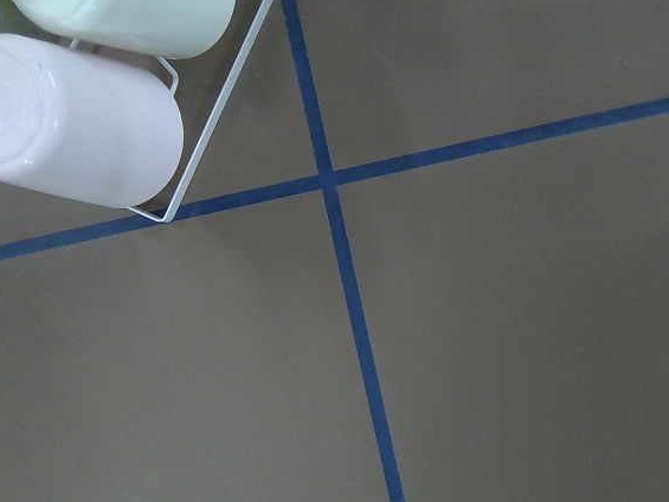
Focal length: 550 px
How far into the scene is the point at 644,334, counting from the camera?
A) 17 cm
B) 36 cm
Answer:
B)
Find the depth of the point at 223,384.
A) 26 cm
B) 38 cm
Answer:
B)
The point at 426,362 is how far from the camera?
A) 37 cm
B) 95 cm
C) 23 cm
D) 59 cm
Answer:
A)
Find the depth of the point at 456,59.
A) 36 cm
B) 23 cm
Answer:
A)
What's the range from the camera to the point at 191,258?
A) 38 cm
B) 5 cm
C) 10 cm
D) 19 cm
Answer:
A)
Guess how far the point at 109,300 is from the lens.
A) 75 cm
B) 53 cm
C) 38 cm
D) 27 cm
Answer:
C)
